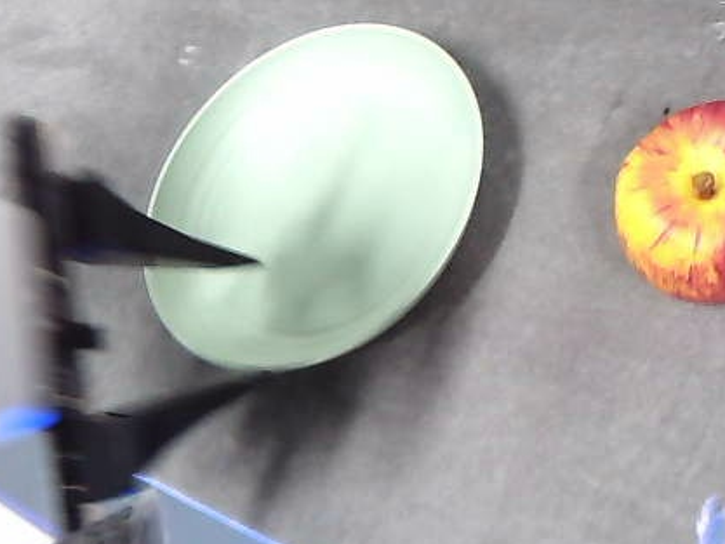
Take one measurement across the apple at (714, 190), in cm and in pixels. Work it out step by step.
Real span ≈ 7.3 cm
Opposite edges: (714, 101), (714, 303)
Apparent span = 303 − 101 = 202 px
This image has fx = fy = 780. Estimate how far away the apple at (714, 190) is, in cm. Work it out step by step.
Depth = focal length × real span / apparent span = 780 × 7.3 / 202 = 28.2 cm
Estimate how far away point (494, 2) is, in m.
0.430
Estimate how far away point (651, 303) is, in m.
0.338
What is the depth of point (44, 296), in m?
0.263
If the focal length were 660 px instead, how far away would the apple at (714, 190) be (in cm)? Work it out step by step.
Depth = focal length × real span / apparent span = 660 × 7.3 / 202 = 23.9 cm
